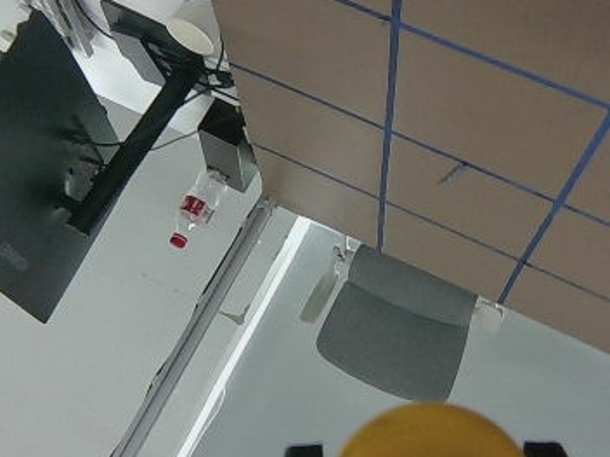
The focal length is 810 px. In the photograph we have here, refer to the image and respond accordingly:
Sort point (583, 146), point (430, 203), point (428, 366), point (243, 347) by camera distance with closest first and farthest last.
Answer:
point (583, 146) → point (430, 203) → point (428, 366) → point (243, 347)

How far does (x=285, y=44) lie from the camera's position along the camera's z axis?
96.2 cm

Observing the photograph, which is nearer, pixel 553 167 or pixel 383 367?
pixel 553 167

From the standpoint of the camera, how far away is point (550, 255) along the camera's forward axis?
1.154 m

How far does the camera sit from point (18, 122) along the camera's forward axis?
1125 mm

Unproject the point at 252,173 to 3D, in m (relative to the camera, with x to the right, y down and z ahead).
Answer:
(-0.099, -0.103, 1.526)

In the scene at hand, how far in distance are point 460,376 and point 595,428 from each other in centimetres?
43.0

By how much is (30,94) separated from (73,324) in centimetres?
162.1

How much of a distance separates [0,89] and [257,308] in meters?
1.610

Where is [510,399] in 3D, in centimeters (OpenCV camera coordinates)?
(62.7, 52.1, 243.5)

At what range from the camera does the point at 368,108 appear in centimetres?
101.2

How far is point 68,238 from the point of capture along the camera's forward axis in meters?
1.368

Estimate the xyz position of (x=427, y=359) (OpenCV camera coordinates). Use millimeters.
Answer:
(354, 378, 2321)

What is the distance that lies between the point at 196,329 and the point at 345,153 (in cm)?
46.2

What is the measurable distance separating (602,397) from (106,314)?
5.144ft

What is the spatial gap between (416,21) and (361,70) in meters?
0.144

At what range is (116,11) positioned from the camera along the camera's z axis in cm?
130.0

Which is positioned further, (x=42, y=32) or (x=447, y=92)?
(x=42, y=32)

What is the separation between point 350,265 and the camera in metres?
2.403

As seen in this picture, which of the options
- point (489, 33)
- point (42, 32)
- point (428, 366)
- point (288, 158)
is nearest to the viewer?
point (489, 33)

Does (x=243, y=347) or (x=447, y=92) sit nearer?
(x=447, y=92)

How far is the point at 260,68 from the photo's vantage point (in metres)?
1.045

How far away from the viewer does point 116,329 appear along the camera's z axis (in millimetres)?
2611
